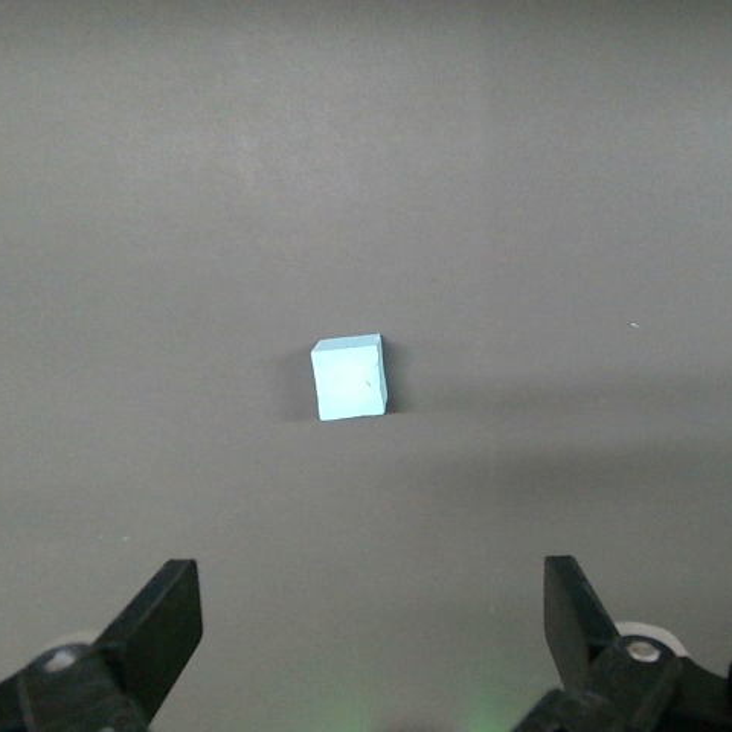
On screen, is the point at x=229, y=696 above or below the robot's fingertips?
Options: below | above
below
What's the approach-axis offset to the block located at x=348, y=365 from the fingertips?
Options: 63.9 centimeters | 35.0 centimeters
35.0 centimeters
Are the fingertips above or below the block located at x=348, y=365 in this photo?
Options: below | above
below
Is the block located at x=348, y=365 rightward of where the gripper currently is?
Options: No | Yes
No
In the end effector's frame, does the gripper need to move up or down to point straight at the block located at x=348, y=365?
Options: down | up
up
